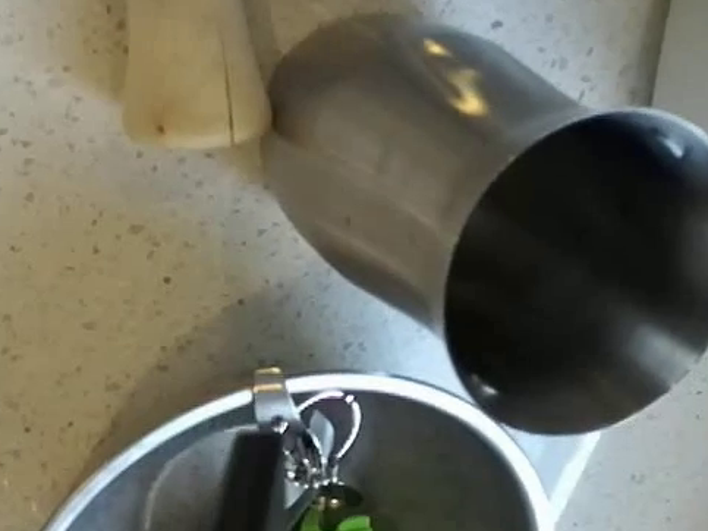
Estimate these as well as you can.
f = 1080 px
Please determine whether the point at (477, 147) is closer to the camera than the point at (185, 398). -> yep
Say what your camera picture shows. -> It shows a metal container and a pale wooden object on a speckled surface, above a round metal bowl or pot with something green inside.
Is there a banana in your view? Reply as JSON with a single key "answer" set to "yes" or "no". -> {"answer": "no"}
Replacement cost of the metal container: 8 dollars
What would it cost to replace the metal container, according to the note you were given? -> Replacing the metal container would cost 8 dollars.
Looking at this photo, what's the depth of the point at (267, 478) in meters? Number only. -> 0.140
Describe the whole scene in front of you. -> A speckled, light-coloured surface holds a shiny metal container with its dark open mouth facing to the right, next to the end of a pale wooden object. Below it is a round metal bowl or pot with a metal clip-like piece on its rim, and something green is partly visible inside.
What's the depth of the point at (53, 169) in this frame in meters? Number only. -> 0.355
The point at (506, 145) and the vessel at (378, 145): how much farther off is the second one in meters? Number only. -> 0.040
